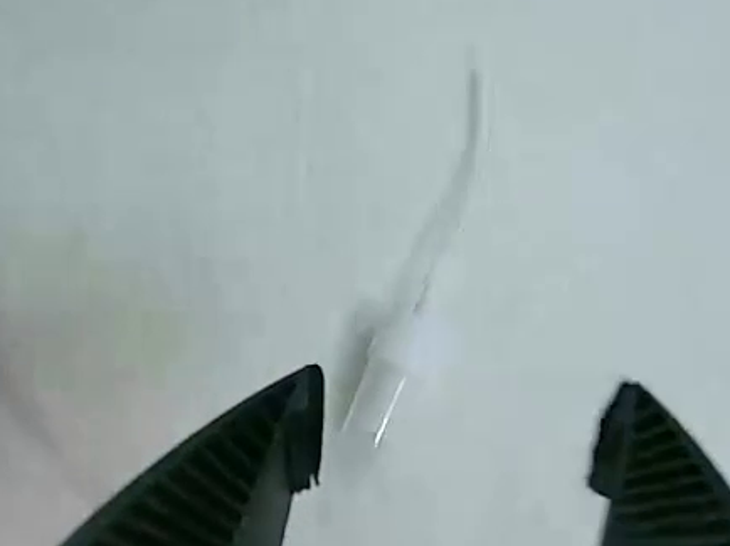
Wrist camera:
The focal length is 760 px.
Q1. Which of the spot at 96,430 and the spot at 389,212 is at the front, depth-wise? Use a full sentence.
A1. Looking at the spot at 96,430 and the spot at 389,212, what sits nearer the lens is the spot at 96,430.

Q2. Would you say the spot at 532,49 lies more than 400 mm from where the camera is?
A2. no

Q3. Not the pixel distance, the real one: how far is the spot at 412,467 from the spot at 0,301? Use mm. Use a full sentence.
A3. The estimated distance from the spot at 0,301 to the spot at 412,467 is 140 mm.

Q4. Calculate the distance from the spot at 103,345 to the spot at 389,212. Use mm. Use a full sentence.
A4. The estimated distance from the spot at 389,212 to the spot at 103,345 is 105 mm.

Q5. Distance of the spot at 0,301 from the lens? Use mm. Use a full sentence.
A5. Looking through the camera, the spot at 0,301 is about 240 mm away.

